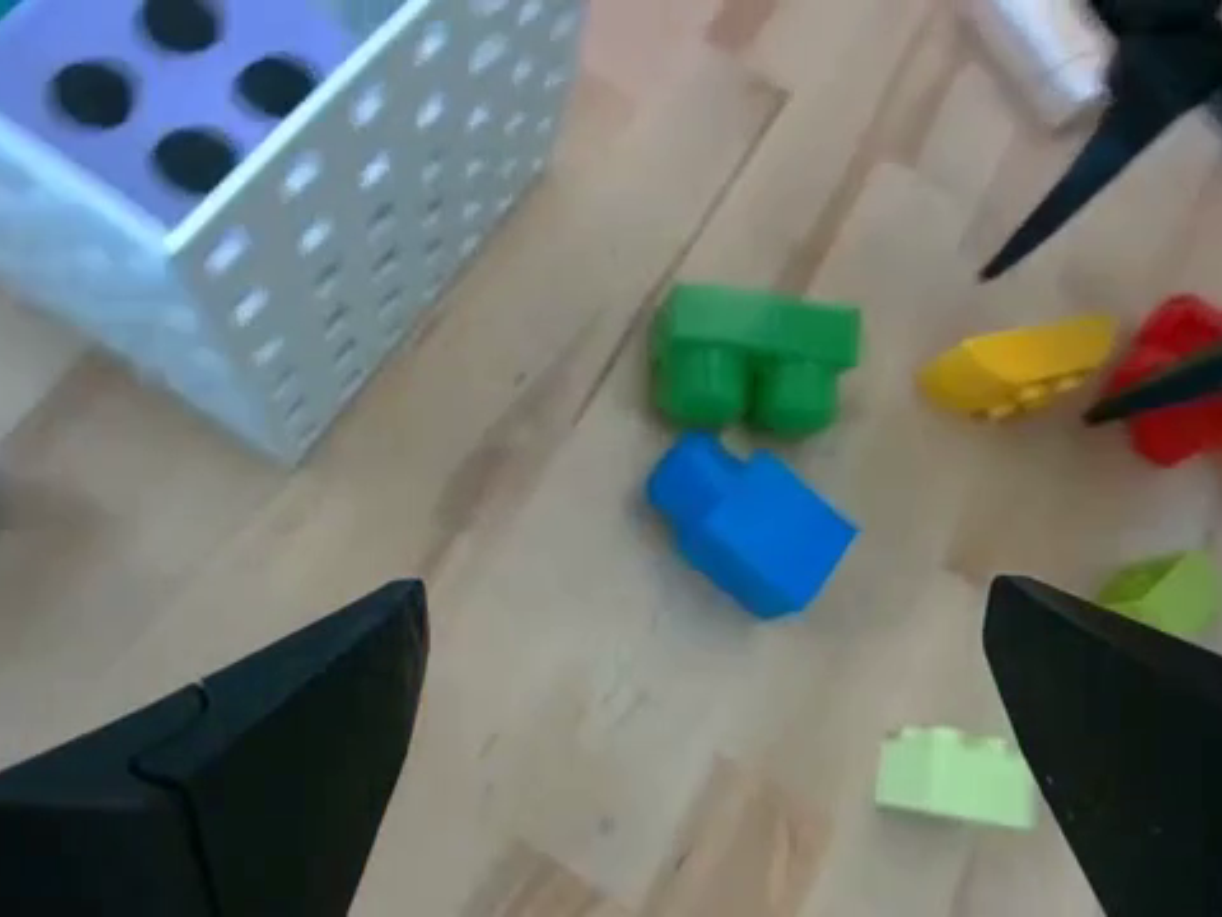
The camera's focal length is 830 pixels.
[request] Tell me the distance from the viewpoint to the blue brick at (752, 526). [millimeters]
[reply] 237 millimeters
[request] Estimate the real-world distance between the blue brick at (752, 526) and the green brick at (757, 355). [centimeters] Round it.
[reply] 6 centimeters
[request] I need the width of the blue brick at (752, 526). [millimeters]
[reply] 42 millimeters
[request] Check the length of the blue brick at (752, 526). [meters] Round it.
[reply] 0.06 meters
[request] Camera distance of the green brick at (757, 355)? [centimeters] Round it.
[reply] 26 centimeters
